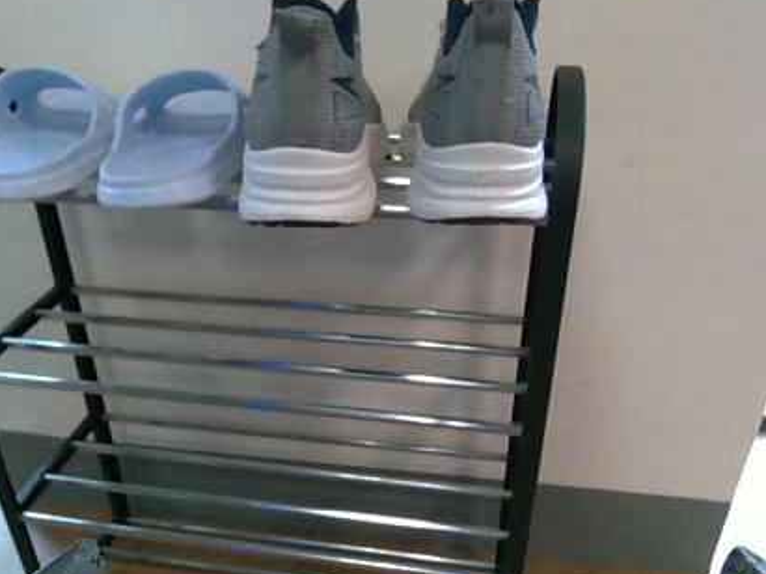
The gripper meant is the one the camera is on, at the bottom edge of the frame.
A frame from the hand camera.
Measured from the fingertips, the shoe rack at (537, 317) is 0.422 meters away.
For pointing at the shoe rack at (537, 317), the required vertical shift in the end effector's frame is down.
